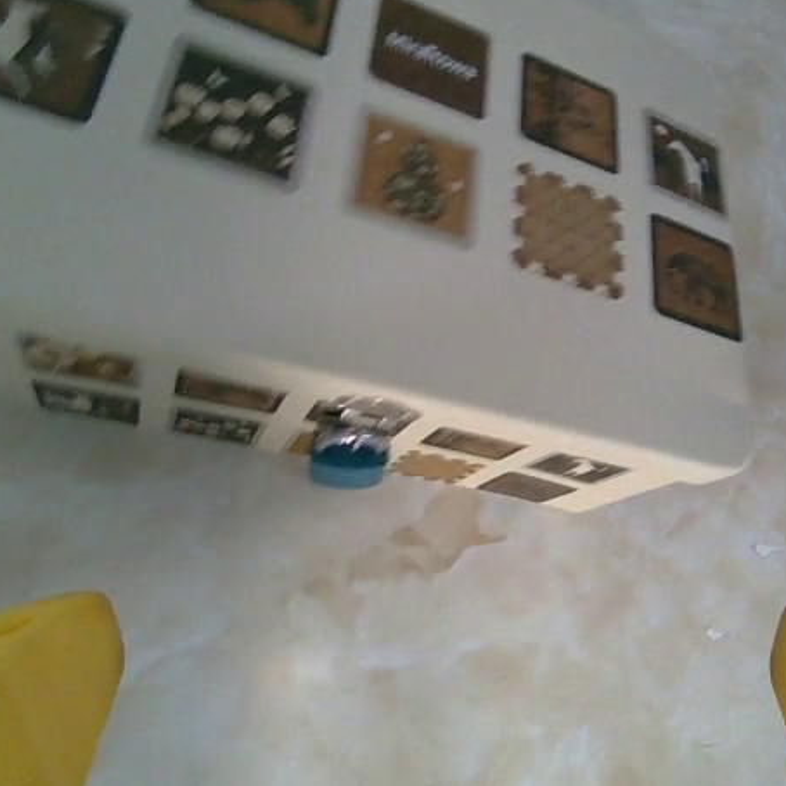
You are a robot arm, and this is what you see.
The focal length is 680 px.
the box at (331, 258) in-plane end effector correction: Left by 2.9 centimeters, then up by 2.5 centimeters
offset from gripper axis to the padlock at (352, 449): Left by 2.9 centimeters, then down by 3.9 centimeters
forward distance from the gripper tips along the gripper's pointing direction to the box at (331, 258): 9.9 centimeters
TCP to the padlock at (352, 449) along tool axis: 11.2 centimeters
